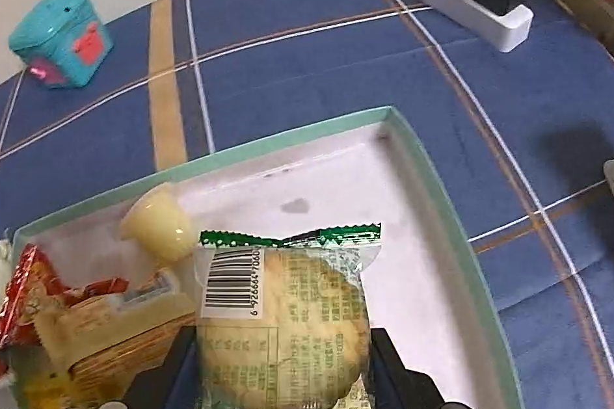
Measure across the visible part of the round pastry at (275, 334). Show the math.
Physical size ~ 4.9 cm
Edge pixels: (198, 334), (369, 334)
Apparent size = 369 - 198 = 171 px
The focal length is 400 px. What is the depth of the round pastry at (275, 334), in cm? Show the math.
Distance = focal length * physical size / apparent size = 400 * 4.9 / 171 = 11.5 cm
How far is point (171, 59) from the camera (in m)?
0.347
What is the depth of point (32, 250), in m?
0.238
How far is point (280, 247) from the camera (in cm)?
12.5
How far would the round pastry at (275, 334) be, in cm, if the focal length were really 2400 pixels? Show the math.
Distance = focal length * physical size / apparent size = 2400 * 4.9 / 171 = 68.8 cm
